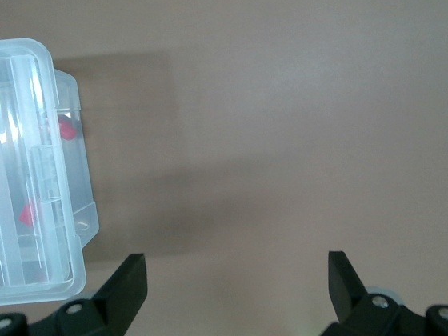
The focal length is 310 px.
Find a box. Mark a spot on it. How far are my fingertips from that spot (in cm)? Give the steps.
Where the fingertips would meet: pixel (237, 258), depth ≈ 16.4 cm
Box: pixel (49, 216), depth ≈ 47.6 cm
Ahead = object depth - fingertip depth = 47.6 - 16.4 = 31.2 cm
Right of the fingertips ≈ -31.4 cm
Down from the fingertips ≈ 5.1 cm
Distance = √(ahead² + right² + down²) = √(31.2² + (-31.4)² + 5.1²) = 44.6 cm
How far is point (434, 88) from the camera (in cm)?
60.9
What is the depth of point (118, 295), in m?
0.120
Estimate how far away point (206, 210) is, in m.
0.638
